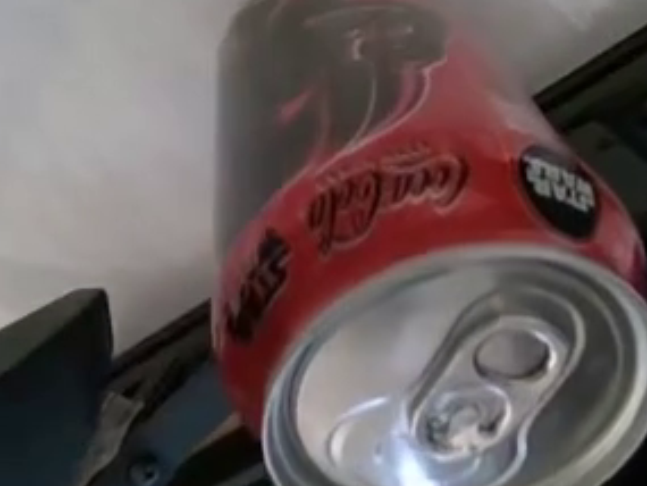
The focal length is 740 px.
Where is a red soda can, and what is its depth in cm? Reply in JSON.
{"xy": [437, 332], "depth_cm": 10.0}
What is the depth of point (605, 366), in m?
0.105
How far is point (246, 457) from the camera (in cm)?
27.3
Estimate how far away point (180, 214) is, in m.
0.235
